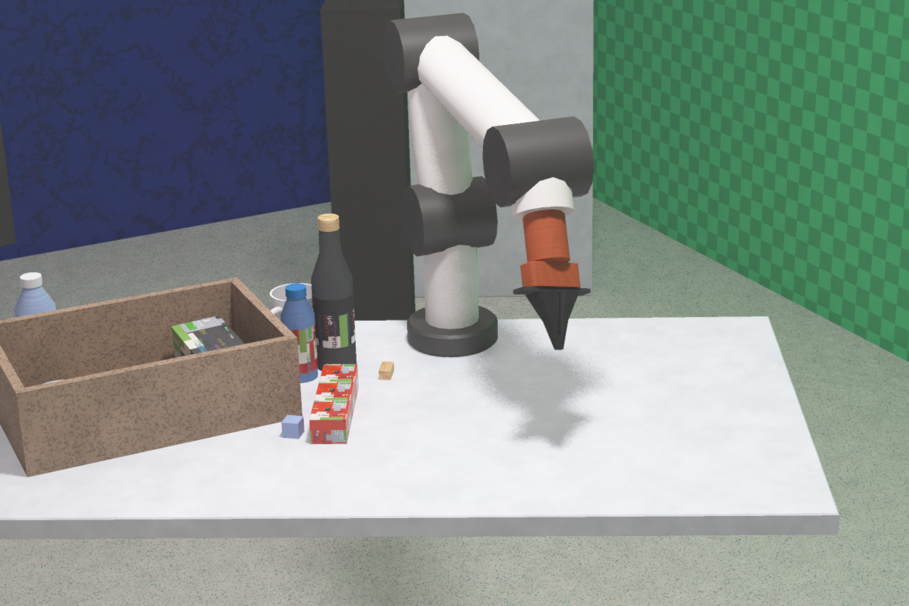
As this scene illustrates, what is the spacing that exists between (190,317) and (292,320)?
6.97 inches

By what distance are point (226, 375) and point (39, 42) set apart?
3.558m

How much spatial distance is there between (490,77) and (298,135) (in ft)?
12.489

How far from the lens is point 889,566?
3782 mm

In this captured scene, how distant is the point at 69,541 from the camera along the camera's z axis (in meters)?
3.976

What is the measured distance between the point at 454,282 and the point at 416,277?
2784 mm

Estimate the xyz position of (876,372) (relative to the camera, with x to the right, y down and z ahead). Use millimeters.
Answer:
(1167, 191, 4738)

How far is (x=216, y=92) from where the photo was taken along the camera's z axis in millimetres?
5900

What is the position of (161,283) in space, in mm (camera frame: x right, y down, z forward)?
(-943, -63, 5514)

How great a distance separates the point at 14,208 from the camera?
5709mm

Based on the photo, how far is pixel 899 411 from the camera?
4.502 meters

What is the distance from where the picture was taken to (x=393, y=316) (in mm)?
3840

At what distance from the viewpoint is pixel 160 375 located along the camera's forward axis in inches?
88.83

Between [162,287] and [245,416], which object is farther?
[162,287]

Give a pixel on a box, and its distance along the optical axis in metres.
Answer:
(334, 404), 2.317 metres

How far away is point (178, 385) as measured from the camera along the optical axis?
7.456 feet

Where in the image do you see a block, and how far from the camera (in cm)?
[292,426], 230.2 cm

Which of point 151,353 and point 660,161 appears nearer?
point 151,353

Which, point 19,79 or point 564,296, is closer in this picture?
point 564,296
